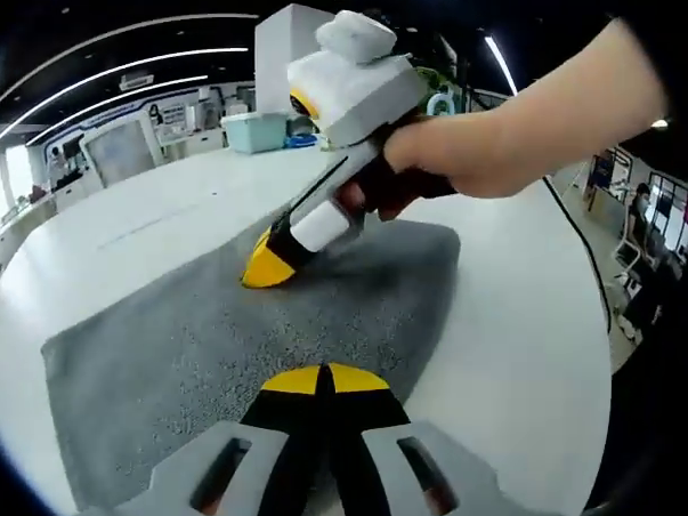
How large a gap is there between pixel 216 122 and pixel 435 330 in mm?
3520

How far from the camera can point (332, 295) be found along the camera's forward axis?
167 millimetres

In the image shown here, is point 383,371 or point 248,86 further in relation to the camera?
point 248,86

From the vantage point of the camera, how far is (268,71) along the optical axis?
262.1 centimetres

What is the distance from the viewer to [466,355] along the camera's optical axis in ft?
0.436

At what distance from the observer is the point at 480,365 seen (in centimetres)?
12.5

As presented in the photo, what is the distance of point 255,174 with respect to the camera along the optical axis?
464mm

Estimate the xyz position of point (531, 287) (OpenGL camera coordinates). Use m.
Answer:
(0.189, -0.030, -0.188)

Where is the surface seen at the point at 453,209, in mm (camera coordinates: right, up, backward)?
(165, 72, -333)

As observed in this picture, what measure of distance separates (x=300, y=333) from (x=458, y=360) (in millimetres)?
100

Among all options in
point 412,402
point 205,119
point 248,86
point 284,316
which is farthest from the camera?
point 248,86

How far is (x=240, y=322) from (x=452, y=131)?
0.561ft

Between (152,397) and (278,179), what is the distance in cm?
40.6

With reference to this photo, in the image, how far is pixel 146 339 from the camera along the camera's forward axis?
119 mm

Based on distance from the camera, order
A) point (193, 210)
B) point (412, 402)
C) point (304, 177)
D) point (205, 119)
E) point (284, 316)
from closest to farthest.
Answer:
point (412, 402)
point (284, 316)
point (193, 210)
point (304, 177)
point (205, 119)

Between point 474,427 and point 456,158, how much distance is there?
0.476ft

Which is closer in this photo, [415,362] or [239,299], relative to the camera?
[415,362]

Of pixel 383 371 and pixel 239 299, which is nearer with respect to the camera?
pixel 383 371

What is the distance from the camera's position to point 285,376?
9.3cm

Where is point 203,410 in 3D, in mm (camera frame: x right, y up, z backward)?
(-72, -80, -92)

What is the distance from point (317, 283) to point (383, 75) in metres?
0.144

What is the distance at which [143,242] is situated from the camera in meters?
0.234

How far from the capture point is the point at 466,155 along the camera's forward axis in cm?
10.8
